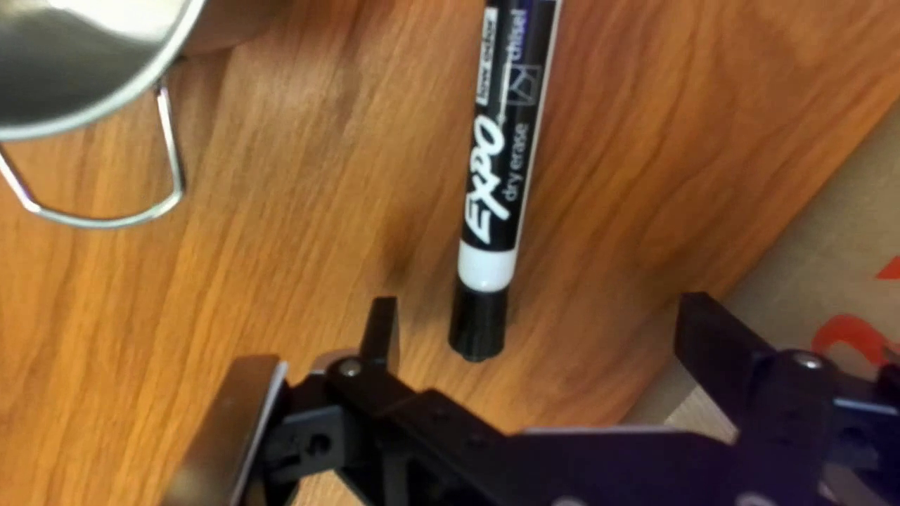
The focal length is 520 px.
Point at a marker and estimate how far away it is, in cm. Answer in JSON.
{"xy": [520, 20], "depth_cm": 11.4}
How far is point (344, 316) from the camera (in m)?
0.17
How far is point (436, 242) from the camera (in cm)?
15.6
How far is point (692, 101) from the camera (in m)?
0.13
